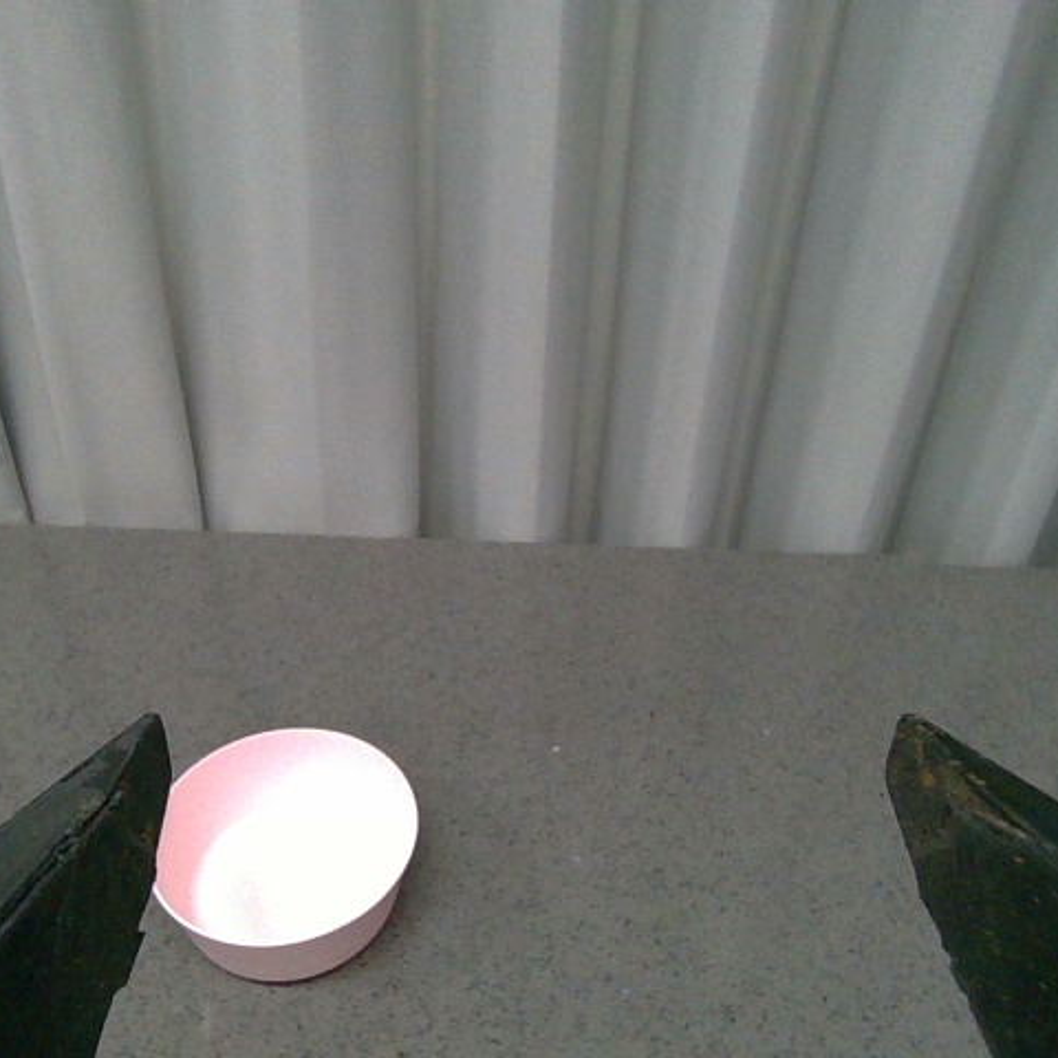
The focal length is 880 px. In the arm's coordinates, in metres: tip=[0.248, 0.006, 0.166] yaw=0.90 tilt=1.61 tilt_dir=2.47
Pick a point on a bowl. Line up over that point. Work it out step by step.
Bowl: at (285, 851)
Going straight down, the gripper lands: below the image
Error right in the image ≈ -0.090 m
Error up in the image ≈ 0.235 m
Image right, in the arm's axes = (cos(yaw), sin(yaw)) = (cos(0.90), sin(0.90)) = (0.622, 0.783)
Image up, in the arm's axes = (-sin(yaw), cos(yaw)) = (-0.783, 0.622)
Move = error right × image right + error up × image up = -0.090 × (0.622, 0.783) + 0.235 × (-0.783, 0.622) = (-0.240, 0.076) m
Target = tip + move = (0.248, 0.006) + (-0.240, 0.076) = (0.008, 0.082) m
Distance to move = √((-0.240)² + 0.076²) = 0.252 m
Lined up before the move (within 0.02 m)? 0.252 ≥ 0.02, so no
